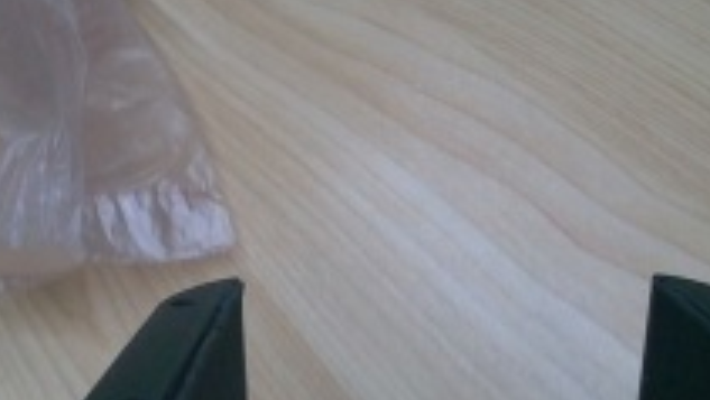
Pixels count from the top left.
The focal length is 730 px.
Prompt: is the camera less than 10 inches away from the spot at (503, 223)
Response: Yes

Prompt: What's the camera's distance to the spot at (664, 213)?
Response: Approximately 7.3 inches.

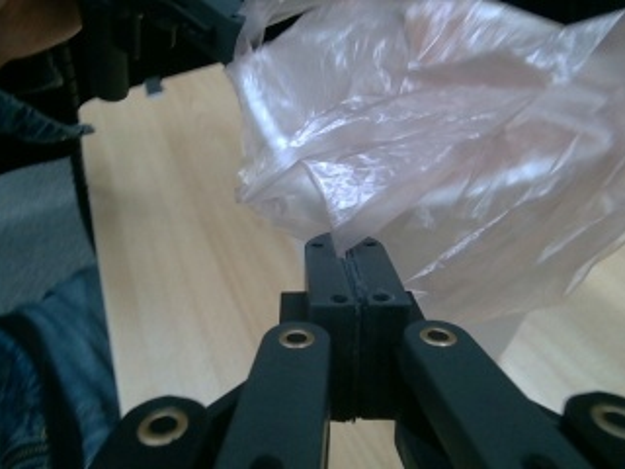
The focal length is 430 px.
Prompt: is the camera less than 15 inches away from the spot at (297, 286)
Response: Yes

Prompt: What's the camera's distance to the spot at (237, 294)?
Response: Approximately 11.5 inches.

